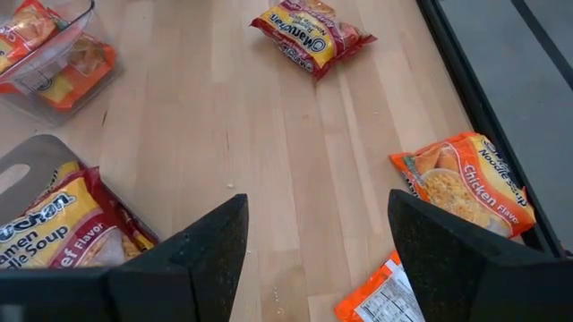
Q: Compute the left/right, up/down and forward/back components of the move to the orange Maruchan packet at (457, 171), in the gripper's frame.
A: 17.3 cm to the right, 6.2 cm down, 19.0 cm forward
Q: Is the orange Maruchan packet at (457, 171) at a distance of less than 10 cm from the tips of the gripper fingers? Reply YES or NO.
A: NO
